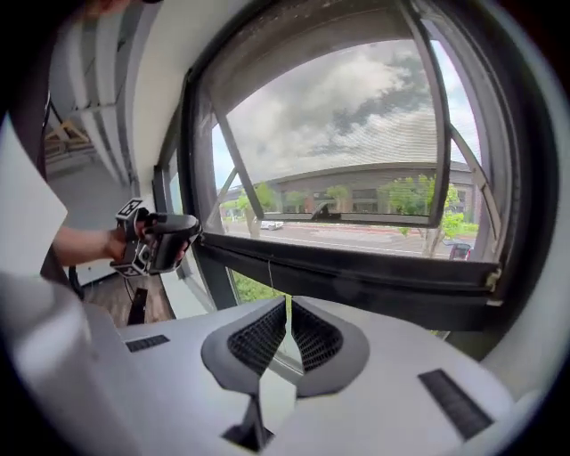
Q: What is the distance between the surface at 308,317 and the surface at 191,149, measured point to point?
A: In the real scene, the surface at 308,317 and the surface at 191,149 are separated by 659 mm, point to point.
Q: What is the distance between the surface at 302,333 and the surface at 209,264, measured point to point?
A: In the real scene, the surface at 302,333 and the surface at 209,264 are separated by 639 mm, point to point.
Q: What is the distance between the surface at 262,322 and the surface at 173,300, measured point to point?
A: In the real scene, the surface at 262,322 and the surface at 173,300 are separated by 2131 mm, point to point.
